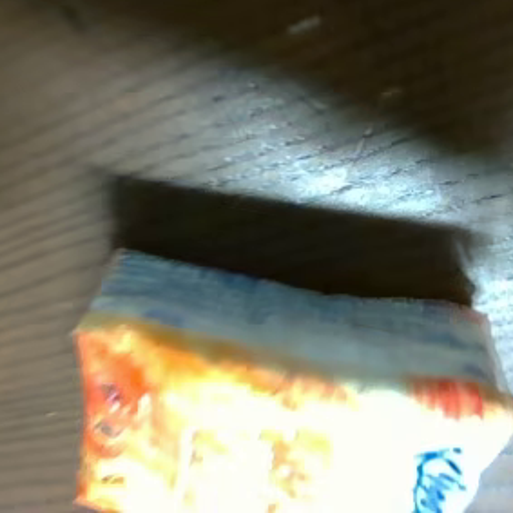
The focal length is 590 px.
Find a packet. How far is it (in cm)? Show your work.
Location: (283, 397)
Endpoints: (82, 381), (503, 381)
Size in pixels = 503 − 82 = 421 px
Actual size ≈ 7.0 cm
Distance from the camera = focal length × actual size ÷ size in pixels = 590 × 7.0 ÷ 421 = 9.8 cm
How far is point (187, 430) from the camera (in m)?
0.099
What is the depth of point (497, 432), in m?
0.090
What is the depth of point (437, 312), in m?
0.110
